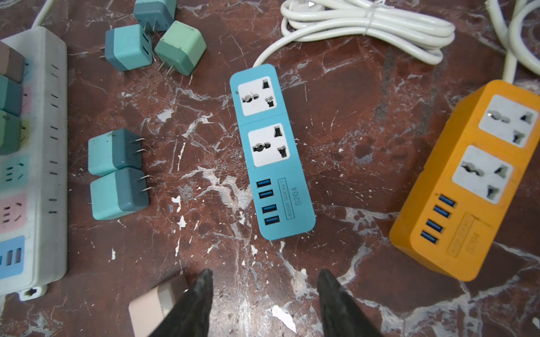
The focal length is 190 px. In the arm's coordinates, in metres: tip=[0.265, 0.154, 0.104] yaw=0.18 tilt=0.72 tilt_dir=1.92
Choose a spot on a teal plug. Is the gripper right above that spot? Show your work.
Teal plug: at (119, 192)
Spot straight below the gripper: (278, 249)
Error right in the image ≈ -0.159 m
Error up in the image ≈ 0.050 m
Image right, in the arm's axes = (cos(yaw), sin(yaw)) = (cos(0.18), sin(0.18)) = (0.984, 0.179)
Image up, in the arm's axes = (-sin(yaw), cos(yaw)) = (-0.179, 0.984)
Move = error right × image right + error up × image up = -0.159 × (0.984, 0.179) + 0.050 × (-0.179, 0.984) = (-0.165, 0.021) m
New position = tip + move = (0.265, 0.154) + (-0.165, 0.021) = (0.100, 0.175) m
Length of the move = √((-0.165)² + 0.021²) = 0.166 m
Lined up (within 0.02 m)? 0.166 ≥ 0.02, so no
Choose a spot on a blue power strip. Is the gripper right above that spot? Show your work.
Blue power strip: at (283, 207)
Spot straight below the gripper: (278, 249)
Error right in the image ≈ 0.008 m
Error up in the image ≈ 0.036 m
Image right, in the arm's axes = (cos(yaw), sin(yaw)) = (cos(0.18), sin(0.18)) = (0.984, 0.179)
Image up, in the arm's axes = (-sin(yaw), cos(yaw)) = (-0.179, 0.984)
Move = error right × image right + error up × image up = 0.008 × (0.984, 0.179) + 0.036 × (-0.179, 0.984) = (0.001, 0.037) m
New position = tip + move = (0.265, 0.154) + (0.001, 0.037) = (0.266, 0.191) m
Length of the move = √(0.001² + 0.037²) = 0.037 m
Lined up (within 0.02 m)? 0.037 ≥ 0.02, so no
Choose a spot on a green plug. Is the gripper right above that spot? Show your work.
Green plug: at (180, 47)
Spot straight below the gripper: (278, 249)
Error right in the image ≈ -0.109 m
Error up in the image ≈ 0.206 m
Image right, in the arm's axes = (cos(yaw), sin(yaw)) = (cos(0.18), sin(0.18)) = (0.984, 0.179)
Image up, in the arm's axes = (-sin(yaw), cos(yaw)) = (-0.179, 0.984)
Move = error right × image right + error up × image up = -0.109 × (0.984, 0.179) + 0.206 × (-0.179, 0.984) = (-0.144, 0.183) m
New position = tip + move = (0.265, 0.154) + (-0.144, 0.183) = (0.121, 0.337) m
Length of the move = √((-0.144)² + 0.183²) = 0.233 m
Lined up (within 0.02 m)? 0.233 ≥ 0.02, so no
